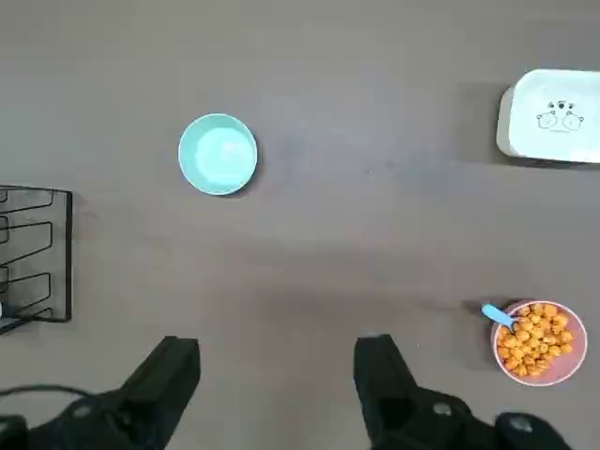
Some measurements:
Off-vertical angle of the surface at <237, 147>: 87°
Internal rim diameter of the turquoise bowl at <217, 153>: 11.2 centimeters
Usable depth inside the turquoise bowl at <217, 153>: 3.8 centimeters
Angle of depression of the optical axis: 83°
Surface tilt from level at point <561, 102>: 2°
